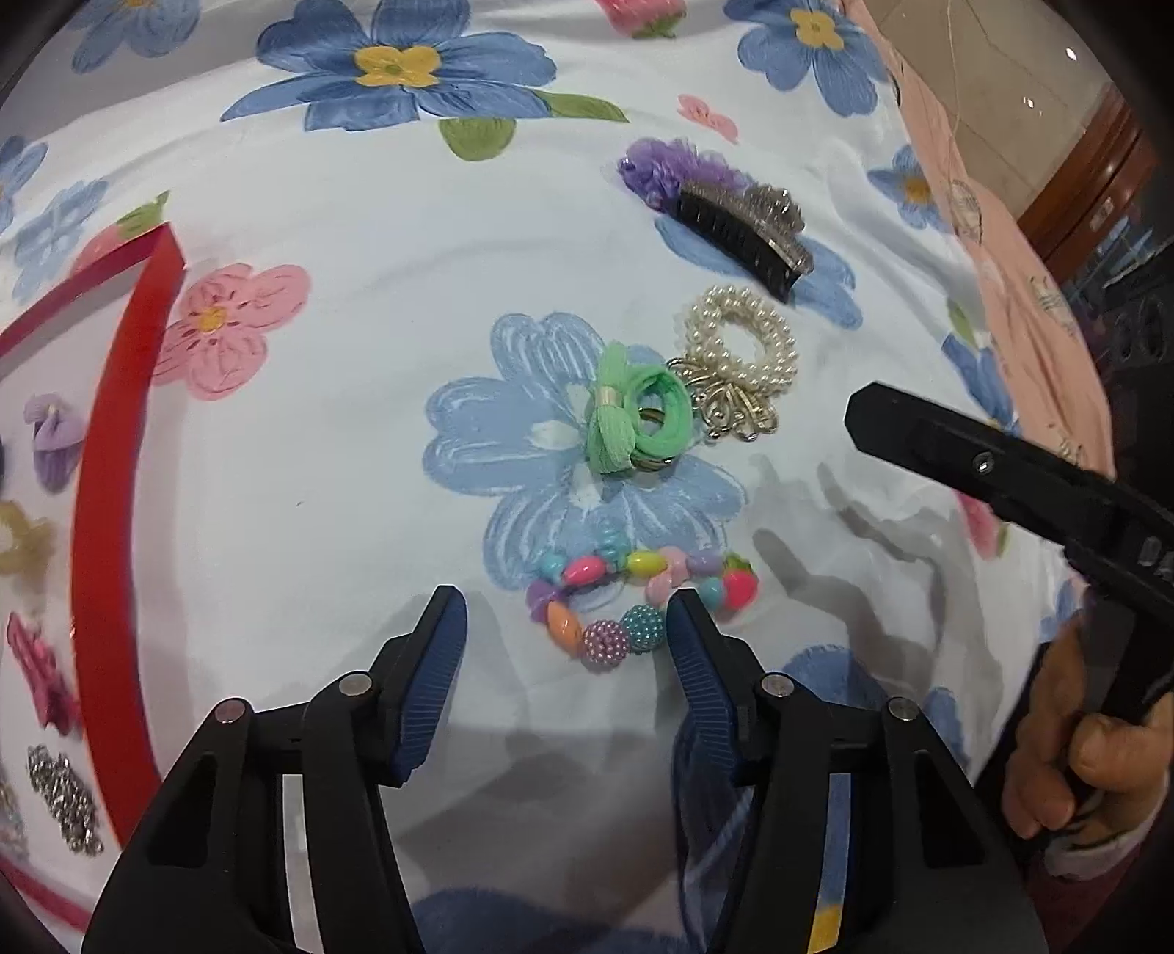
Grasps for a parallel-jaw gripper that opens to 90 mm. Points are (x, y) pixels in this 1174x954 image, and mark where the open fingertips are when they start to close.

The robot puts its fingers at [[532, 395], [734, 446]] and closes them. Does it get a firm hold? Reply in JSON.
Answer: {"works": true}

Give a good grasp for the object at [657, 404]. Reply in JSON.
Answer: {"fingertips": [[556, 392], [715, 440]]}

